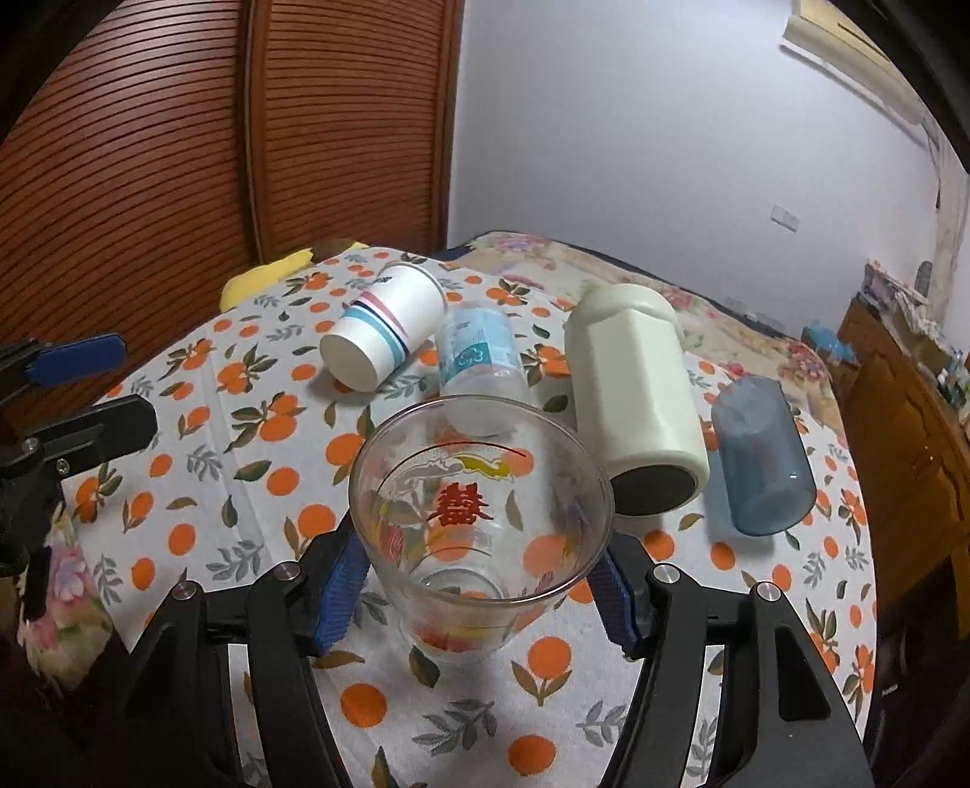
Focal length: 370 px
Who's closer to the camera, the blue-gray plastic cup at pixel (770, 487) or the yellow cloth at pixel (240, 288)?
The blue-gray plastic cup
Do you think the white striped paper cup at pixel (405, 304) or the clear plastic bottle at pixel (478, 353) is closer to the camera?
The clear plastic bottle
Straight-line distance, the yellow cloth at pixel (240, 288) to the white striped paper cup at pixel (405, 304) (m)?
About 0.430 meters
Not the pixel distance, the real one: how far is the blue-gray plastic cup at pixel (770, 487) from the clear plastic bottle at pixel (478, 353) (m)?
About 0.193 meters
